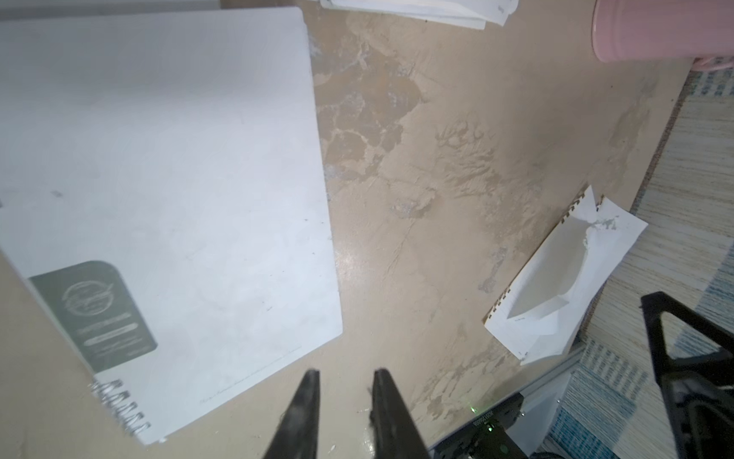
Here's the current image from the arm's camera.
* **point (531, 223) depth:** 0.34 m
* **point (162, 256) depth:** 0.15 m
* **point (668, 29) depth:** 0.24 m
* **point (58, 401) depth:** 0.16 m
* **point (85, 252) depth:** 0.14 m
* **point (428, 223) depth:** 0.25 m
